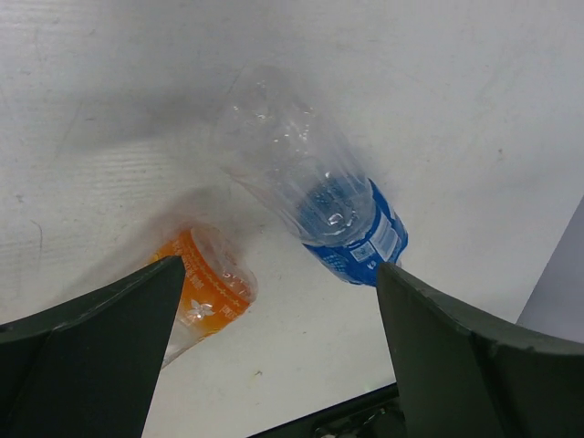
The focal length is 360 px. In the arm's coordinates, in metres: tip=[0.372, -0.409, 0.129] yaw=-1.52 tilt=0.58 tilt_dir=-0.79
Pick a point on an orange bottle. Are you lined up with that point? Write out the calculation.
Orange bottle: pixel (220, 287)
Going straight down, the gripper lands at: (213, 177)
Gap right in the picture ≈ -0.015 m
Gap up in the picture ≈ -0.043 m
Picture right, in the arm's axes = (cos(yaw), sin(yaw)) = (cos(-1.52), sin(-1.52)) = (0.051, -0.999)
Picture up, in the arm's axes = (-sin(yaw), cos(yaw)) = (0.999, 0.051)
Move = gap right × picture right + gap up × picture up = -0.015 × (0.051, -0.999) + (-0.043) × (0.999, 0.051) = (-0.044, 0.013) m
New position = tip + move = (0.372, -0.409) + (-0.044, 0.013) = (0.328, -0.396) m
Distance to move = √((-0.044)² + 0.013²) = 0.046 m
Lined up (within 0.02 m)? 0.046 ≥ 0.02, so no
